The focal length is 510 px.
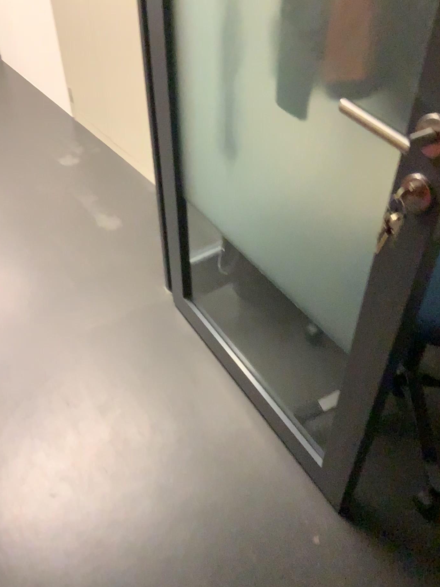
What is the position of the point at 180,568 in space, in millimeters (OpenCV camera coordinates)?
(-96, 662, 1238)

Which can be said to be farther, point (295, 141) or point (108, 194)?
point (108, 194)

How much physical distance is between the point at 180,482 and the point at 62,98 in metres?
2.76

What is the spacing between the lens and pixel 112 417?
156 centimetres

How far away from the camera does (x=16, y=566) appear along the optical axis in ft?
4.11

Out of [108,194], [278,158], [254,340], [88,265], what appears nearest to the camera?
[278,158]

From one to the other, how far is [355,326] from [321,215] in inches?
8.6

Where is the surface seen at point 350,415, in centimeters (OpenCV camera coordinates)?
(28, 26, 109)

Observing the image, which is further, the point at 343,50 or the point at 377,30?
the point at 343,50

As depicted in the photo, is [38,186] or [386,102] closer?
[386,102]

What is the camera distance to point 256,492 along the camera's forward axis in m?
1.38

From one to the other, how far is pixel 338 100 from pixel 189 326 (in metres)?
1.12

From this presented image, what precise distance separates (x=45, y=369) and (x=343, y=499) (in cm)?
101

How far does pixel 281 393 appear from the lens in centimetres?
160

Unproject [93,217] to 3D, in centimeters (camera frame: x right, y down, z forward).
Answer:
(-58, -35, 237)

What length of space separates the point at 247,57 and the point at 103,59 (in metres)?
1.71

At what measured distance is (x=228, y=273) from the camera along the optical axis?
1857mm

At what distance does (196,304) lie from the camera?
189 cm

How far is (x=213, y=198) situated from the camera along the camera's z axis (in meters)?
1.35

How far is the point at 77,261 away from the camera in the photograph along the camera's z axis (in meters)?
2.13

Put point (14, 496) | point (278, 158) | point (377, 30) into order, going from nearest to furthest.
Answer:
point (377, 30) → point (278, 158) → point (14, 496)

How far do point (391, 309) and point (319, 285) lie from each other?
22 centimetres

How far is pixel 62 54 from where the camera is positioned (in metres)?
2.98
